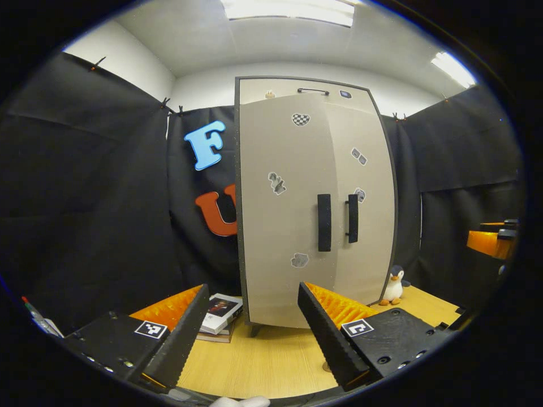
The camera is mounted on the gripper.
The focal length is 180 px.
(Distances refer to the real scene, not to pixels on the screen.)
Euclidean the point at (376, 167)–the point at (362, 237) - 24 centimetres
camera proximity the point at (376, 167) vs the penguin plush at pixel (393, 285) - the point at (376, 167)
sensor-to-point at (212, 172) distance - 100 centimetres
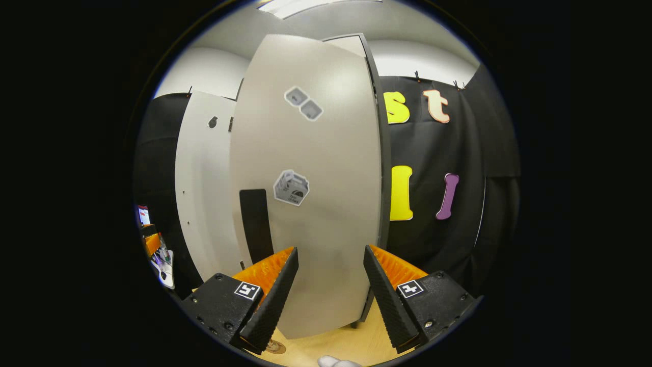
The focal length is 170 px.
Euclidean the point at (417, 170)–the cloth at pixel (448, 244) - 55 centimetres
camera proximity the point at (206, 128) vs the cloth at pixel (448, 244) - the point at (206, 128)
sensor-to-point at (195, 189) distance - 42 centimetres
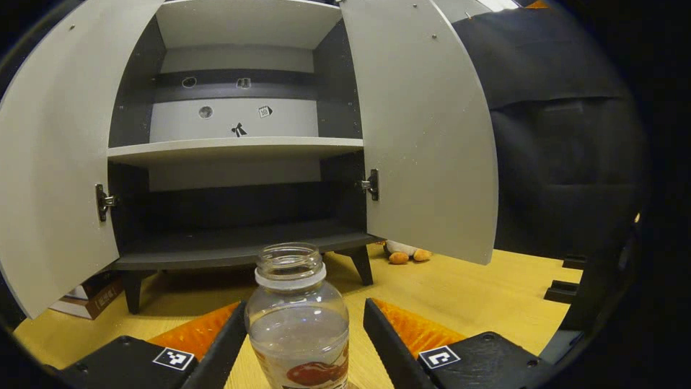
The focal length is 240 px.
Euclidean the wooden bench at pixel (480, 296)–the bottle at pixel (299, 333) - 42 centimetres
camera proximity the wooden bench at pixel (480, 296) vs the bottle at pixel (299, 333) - the bottle
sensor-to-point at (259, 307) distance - 10 centimetres
